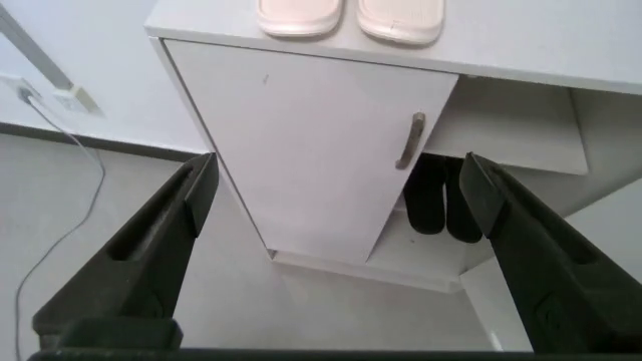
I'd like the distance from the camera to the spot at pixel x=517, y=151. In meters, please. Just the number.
0.485
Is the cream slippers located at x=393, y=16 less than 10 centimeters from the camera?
no
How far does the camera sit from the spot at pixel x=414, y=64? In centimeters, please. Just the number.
27.0
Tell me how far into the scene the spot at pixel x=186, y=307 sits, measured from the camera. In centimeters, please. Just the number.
89.9
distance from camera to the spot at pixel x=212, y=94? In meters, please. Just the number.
0.342
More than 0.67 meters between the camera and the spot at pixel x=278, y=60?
no
